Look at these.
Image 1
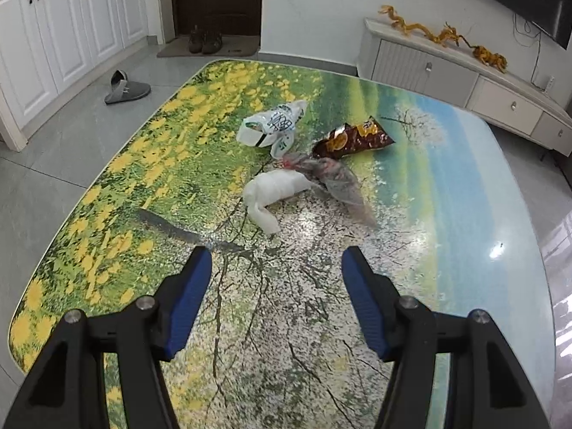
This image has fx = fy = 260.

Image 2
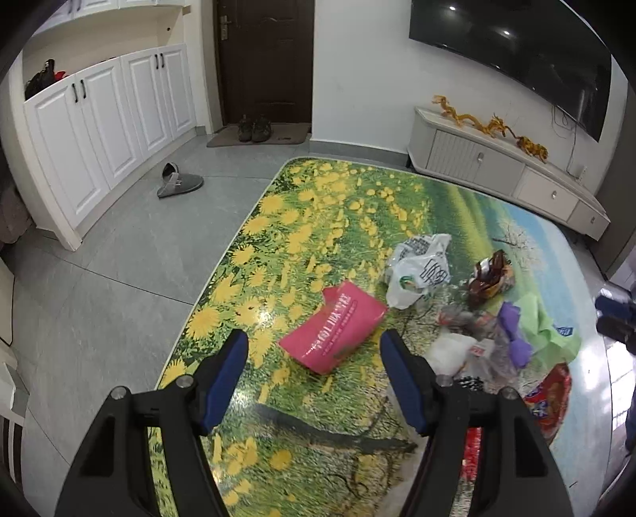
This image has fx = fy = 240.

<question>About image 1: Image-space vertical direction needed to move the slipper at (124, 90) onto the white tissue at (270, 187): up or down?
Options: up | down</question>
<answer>down</answer>
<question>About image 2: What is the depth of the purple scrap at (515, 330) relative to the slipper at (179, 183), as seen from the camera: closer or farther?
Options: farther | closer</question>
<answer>closer</answer>
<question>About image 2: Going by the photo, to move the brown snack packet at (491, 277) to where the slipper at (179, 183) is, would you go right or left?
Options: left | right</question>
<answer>left</answer>
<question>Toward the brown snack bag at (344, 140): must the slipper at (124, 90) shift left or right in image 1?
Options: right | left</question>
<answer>right</answer>
